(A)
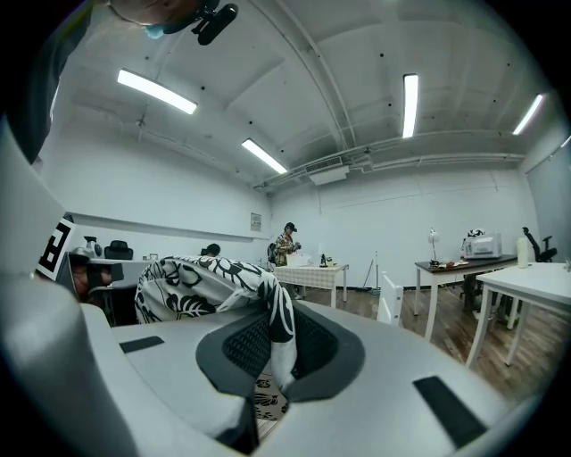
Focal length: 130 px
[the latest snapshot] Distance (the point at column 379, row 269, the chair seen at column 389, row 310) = 9.7 ft
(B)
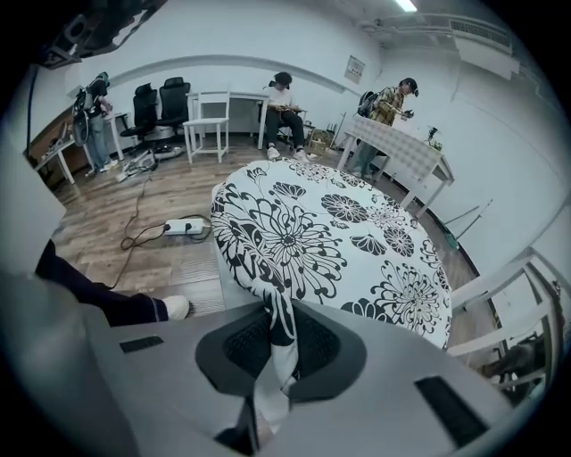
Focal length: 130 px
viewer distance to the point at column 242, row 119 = 6.6 ft
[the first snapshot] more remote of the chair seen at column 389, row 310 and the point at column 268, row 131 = The point at column 268, row 131
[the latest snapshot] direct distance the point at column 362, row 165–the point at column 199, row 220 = 7.0 ft
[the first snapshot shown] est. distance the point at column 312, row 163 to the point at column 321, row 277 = 8.3 ft
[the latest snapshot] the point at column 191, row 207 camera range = 2.6 ft
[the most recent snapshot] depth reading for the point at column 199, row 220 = 2.2 ft
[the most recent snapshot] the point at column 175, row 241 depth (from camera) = 2.0 ft
